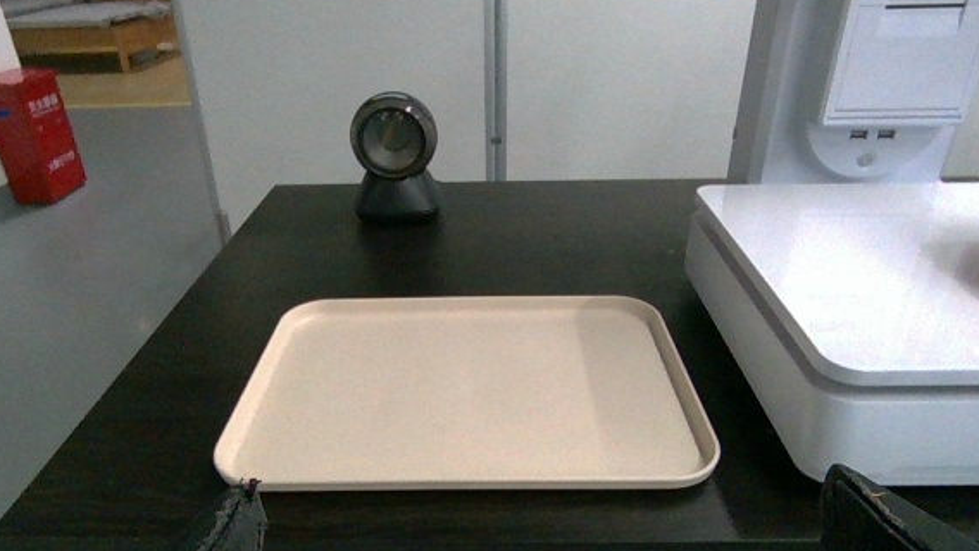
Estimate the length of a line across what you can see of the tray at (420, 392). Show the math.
Real span ≈ 29.9 cm
Edges: (241, 394), (693, 391)
Span in pixels = √((693 - 241)² + (394 - 391)²) = 452 px
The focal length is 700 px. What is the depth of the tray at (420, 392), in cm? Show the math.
Distance from the camera = focal length · real span / span in pixels = 700 · 29.9 / 452 = 46.3 cm
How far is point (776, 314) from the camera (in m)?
0.407
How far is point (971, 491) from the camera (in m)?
0.376
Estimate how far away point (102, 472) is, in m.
0.419
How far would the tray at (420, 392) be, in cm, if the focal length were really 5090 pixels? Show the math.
Distance from the camera = focal length · real span / span in pixels = 5090 · 29.9 / 452 = 336.7 cm
